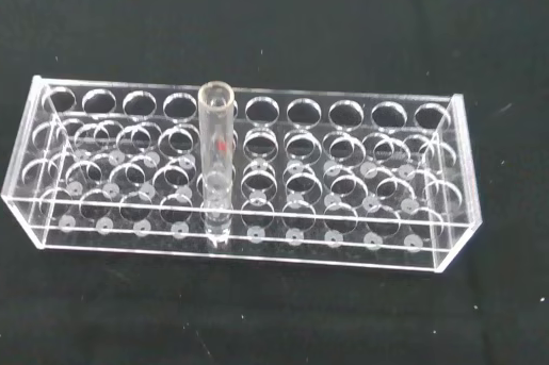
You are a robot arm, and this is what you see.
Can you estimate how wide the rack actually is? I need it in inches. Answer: 4.1 inches
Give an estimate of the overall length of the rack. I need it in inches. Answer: 9.8 inches
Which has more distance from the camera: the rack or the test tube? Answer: The rack
